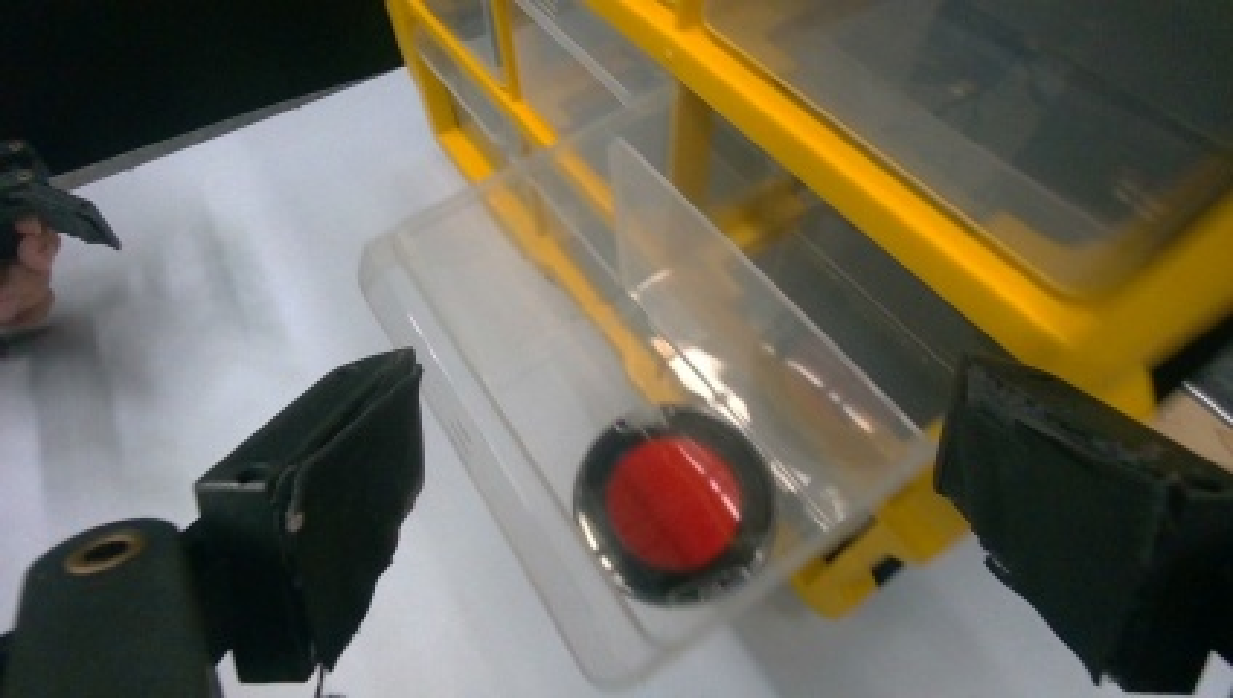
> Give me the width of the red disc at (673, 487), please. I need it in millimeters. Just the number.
40
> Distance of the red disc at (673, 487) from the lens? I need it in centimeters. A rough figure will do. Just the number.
19
